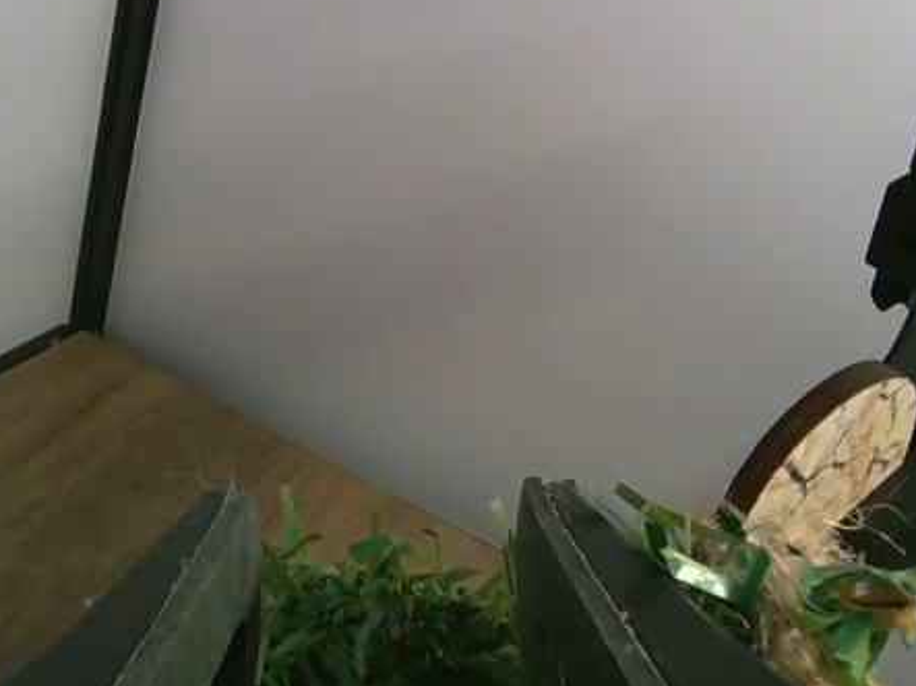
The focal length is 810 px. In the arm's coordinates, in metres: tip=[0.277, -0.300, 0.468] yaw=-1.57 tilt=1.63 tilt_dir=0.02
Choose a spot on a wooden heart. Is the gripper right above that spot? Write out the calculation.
Wooden heart: at (838, 443)
Spot straight below the gripper: below the picture
Error right in the picture ≈ 0.066 m
Error up in the picture ≈ 0.024 m
Picture right, in the arm's axes = (cos(yaw), sin(yaw)) = (cos(-1.57), sin(-1.57)) = (0.001, -1.000)
Picture up, in the arm's axes = (-sin(yaw), cos(yaw)) = (1.000, 0.001)
Move = error right · picture right + error up · picture up = 0.066 · (0.001, -1.000) + 0.024 · (1.000, 0.001) = (0.024, -0.066) m
New position = tip + move = (0.277, -0.300) + (0.024, -0.066) = (0.301, -0.366) m
Distance to move = √(0.024² + (-0.066)²) = 0.070 m
Lined up (within 0.02 m)? 0.070 ≥ 0.02, so no
